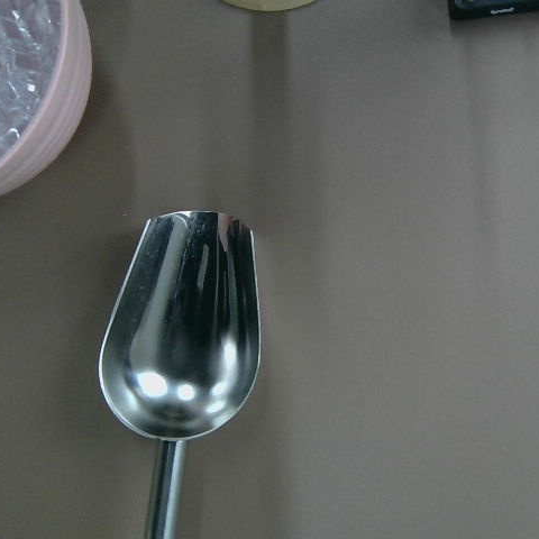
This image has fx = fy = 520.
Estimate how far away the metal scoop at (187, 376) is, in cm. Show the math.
True size ≈ 9.4 cm
Edge pixels: (101, 349), (247, 395)
Size in the image = √((247 − 101)² + (395 − 349)²) = 153 px
Distance from the camera = focal length × true size / size in the image = 520 × 9.4 / 153 = 31.9 cm
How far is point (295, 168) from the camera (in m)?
0.365
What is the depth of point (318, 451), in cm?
36.1
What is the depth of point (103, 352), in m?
0.321
